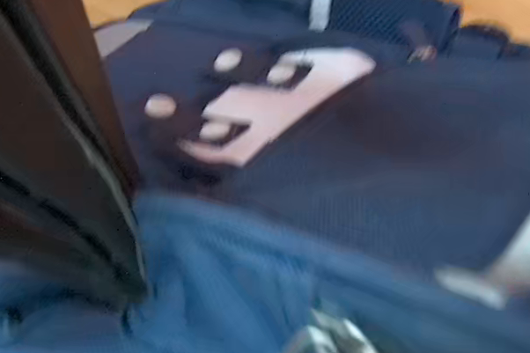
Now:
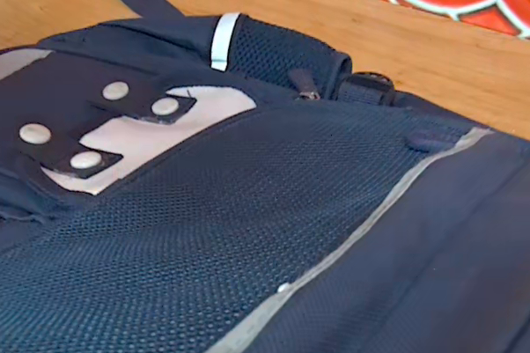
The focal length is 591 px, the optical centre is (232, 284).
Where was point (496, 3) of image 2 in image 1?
out of view
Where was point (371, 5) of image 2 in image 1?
out of view
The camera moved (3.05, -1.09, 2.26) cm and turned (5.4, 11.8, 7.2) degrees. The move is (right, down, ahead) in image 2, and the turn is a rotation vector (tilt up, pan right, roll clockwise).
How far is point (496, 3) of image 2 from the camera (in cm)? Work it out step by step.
Match in image 1: out of view, so can't triangulate
Depth by eye ≈ 49.0 cm
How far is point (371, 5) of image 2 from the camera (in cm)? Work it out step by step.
Match in image 1: out of view, so can't triangulate
Depth by eye ≈ 50.2 cm
